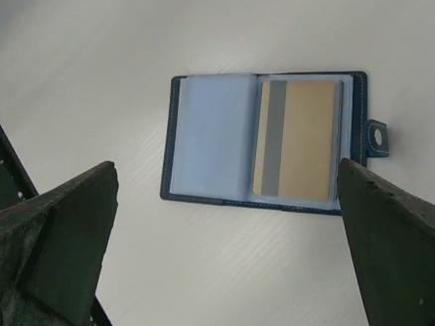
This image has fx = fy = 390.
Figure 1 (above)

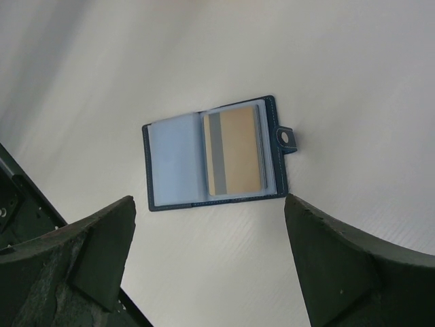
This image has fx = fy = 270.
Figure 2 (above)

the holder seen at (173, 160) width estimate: 10.0 cm
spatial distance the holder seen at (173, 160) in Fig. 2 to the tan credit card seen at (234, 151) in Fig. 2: 7.2 cm
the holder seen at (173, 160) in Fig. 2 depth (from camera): 29.7 cm
